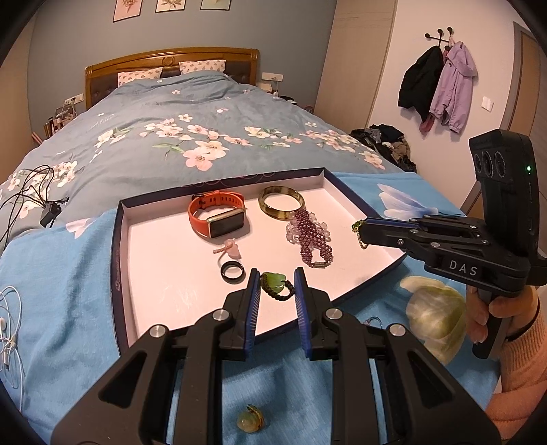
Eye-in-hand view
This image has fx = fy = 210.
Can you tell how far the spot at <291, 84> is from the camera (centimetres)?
209.9 cm
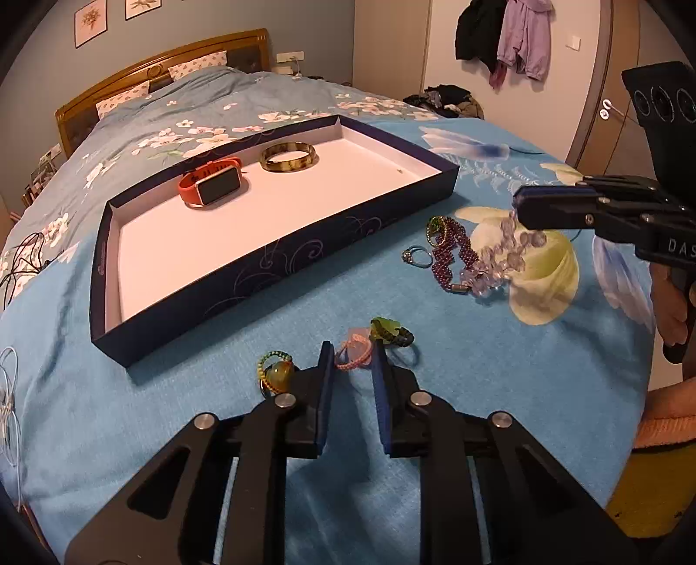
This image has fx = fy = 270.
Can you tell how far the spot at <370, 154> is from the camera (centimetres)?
28.2 cm
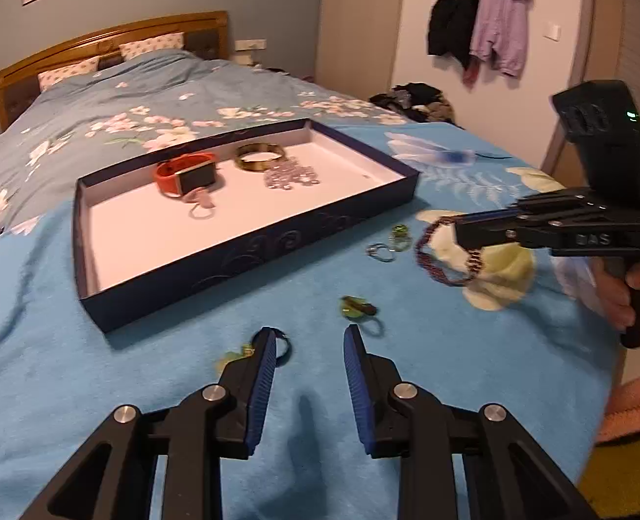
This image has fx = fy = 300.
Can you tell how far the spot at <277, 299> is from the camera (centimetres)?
18.6 cm
